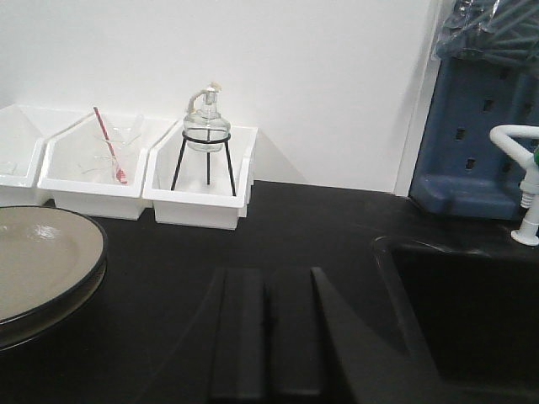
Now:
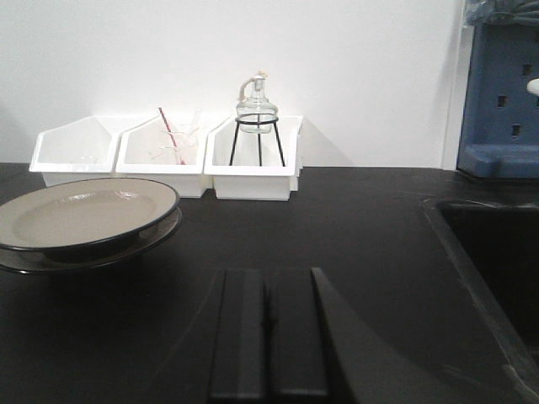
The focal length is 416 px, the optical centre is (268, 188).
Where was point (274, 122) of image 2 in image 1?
[225, 141]
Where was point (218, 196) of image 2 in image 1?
[157, 219]
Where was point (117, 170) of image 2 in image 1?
[39, 186]
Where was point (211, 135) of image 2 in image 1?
[154, 151]
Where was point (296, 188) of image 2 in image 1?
[244, 215]
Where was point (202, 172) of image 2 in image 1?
[140, 196]
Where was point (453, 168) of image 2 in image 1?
[405, 195]
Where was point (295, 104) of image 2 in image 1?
[249, 115]
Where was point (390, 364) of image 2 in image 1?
on the gripper
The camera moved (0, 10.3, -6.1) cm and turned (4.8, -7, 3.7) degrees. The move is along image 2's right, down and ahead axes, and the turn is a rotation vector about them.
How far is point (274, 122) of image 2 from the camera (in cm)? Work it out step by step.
Match in image 1: (225, 141)
Lens distortion: small
With the camera's turn undone = (225, 141) rotated by (-4.8, 7, -3.7) degrees = (274, 177)
Disparity in y = 177 - 122 = 55 px
Pixels from centre = 177 - 188 = -11 px
Depth = (focal length · move down - pixels from centre · move ahead) / disparity = (416 · 10.3 - (-11) · (-6.1)) / 55 = (4284.8 - 67.1) / 55 = 4217.7 / 55 = 76.7 cm
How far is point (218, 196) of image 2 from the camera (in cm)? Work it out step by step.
Match in image 1: (157, 219)
Lens distortion: small
With the camera's turn undone = (157, 219) rotated by (-4.8, 7, -3.7) degrees = (212, 259)
Disparity in y = 259 - 196 = 63 px
Pixels from centre = 259 - 188 = 71 px
Depth = (focal length · move down - pixels from centre · move ahead) / disparity = (416 · 10.3 - 71 · (-6.1)) / 63 = (4284.8 - (-433.1)) / 63 = 4717.9 / 63 = 74.9 cm
